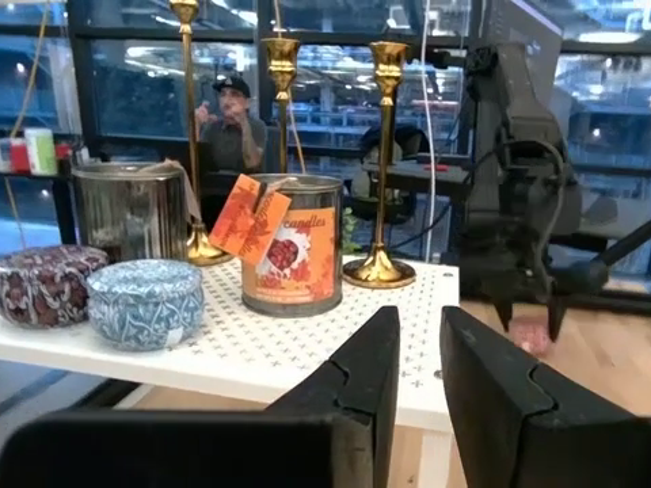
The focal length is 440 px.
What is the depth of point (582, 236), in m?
1.089
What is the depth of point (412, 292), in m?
0.375
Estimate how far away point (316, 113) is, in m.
3.483
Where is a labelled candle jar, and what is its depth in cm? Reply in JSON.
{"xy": [293, 244], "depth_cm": 29.7}
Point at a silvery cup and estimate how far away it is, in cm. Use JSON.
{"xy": [130, 209], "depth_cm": 31.2}
